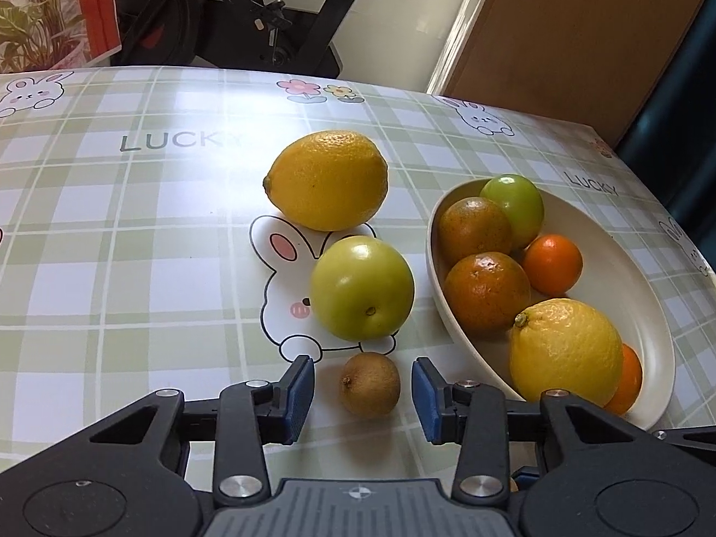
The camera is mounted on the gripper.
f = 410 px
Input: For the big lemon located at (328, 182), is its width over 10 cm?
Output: No.
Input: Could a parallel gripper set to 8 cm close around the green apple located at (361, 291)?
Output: Yes.
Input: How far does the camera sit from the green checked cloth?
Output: 17.1 cm.
